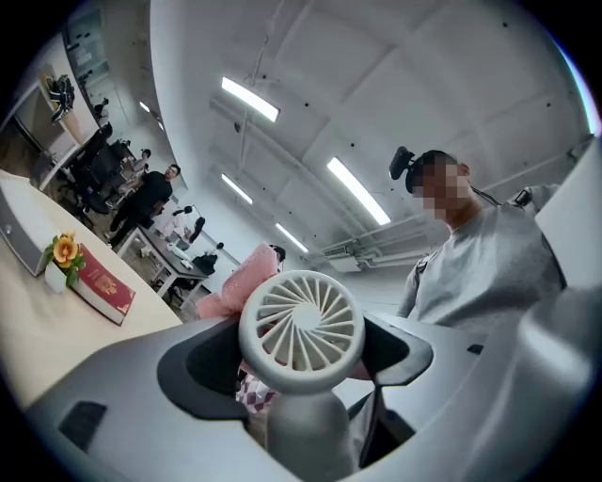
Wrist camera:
Prompt: Out of the spot at (273,286) and the spot at (324,178), which is closer in? Reply in plain English.
Response: Comparing the spot at (273,286) and the spot at (324,178), the smaller distance from the camera belongs to the spot at (273,286).

Prompt: From the camera, how far is the spot at (413,239)? Reply in plain English.
Response: The spot at (413,239) has a depth from the camera of 2.25m.

Prompt: Which has the lower depth value, the spot at (191,266) or the spot at (279,120)? Reply in plain English.
Response: Between the spot at (191,266) and the spot at (279,120), the one more in the foreground is the spot at (191,266).

Prompt: Guess how far the spot at (329,247) is from the lens. Reply in plain English.
Response: The spot at (329,247) has a depth from the camera of 3.61m.

Prompt: distance camera the spot at (316,143)
Reply in plain English.
Response: The image puts the spot at (316,143) at a depth of 2.37m.

